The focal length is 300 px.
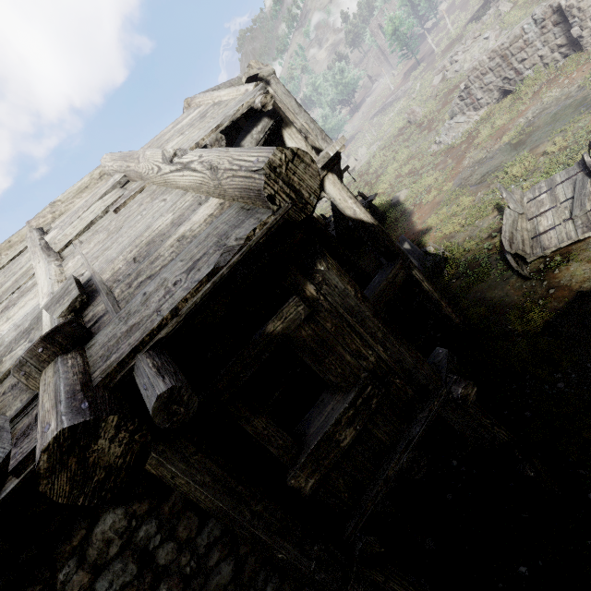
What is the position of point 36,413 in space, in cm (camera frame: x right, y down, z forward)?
(-173, 79, 198)

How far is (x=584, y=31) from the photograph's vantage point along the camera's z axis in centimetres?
1222

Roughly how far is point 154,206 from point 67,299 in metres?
1.54

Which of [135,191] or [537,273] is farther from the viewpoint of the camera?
[537,273]

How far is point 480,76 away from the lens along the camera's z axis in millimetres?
16250

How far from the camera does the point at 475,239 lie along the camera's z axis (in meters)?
10.3

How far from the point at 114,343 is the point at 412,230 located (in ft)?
49.3

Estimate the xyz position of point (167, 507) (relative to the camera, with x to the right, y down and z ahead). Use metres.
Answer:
(-1.08, 1.80, 2.50)

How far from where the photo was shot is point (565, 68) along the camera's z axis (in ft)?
43.0

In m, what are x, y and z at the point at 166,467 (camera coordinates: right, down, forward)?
(-1.03, 1.38, 2.37)

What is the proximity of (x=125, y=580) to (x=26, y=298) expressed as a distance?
3371mm

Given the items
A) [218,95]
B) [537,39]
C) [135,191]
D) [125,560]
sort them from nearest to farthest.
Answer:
1. [125,560]
2. [135,191]
3. [218,95]
4. [537,39]

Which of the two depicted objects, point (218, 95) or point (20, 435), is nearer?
point (20, 435)

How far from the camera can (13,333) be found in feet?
10.7

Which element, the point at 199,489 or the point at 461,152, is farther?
the point at 461,152

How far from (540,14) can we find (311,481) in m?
20.3

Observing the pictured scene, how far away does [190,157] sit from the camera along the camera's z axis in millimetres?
3143

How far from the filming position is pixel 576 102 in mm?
10805

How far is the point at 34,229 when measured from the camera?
5762mm

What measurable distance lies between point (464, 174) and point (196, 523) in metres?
16.8

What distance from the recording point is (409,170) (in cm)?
2183

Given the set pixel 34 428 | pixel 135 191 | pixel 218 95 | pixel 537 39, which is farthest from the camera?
pixel 537 39

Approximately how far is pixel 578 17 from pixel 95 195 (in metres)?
19.1
